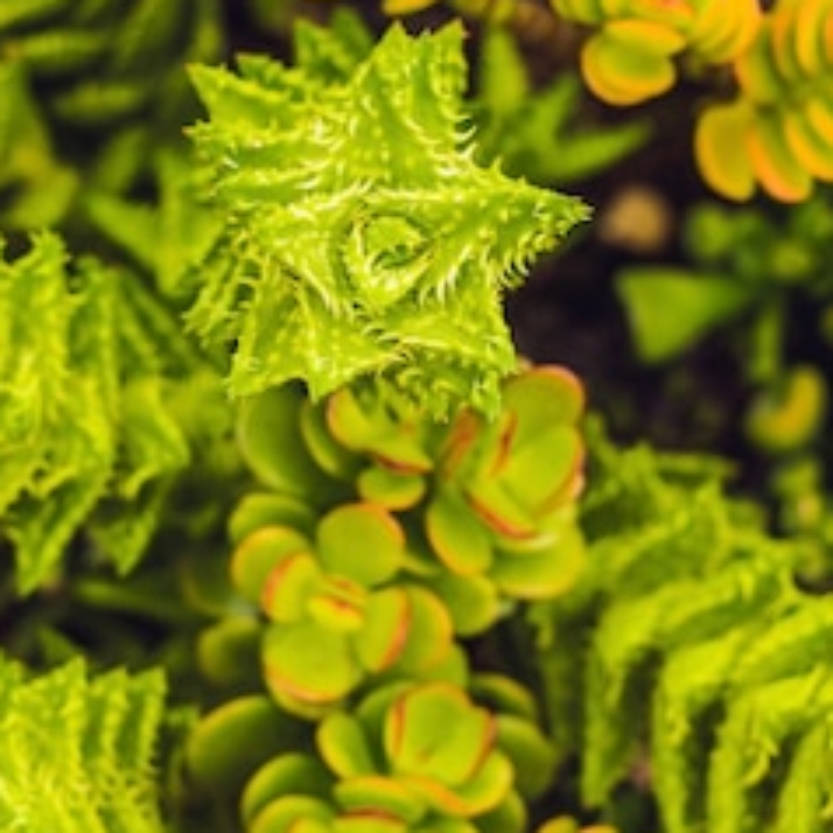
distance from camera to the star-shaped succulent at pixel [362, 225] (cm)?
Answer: 39.7 cm
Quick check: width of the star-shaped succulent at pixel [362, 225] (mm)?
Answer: 51 mm
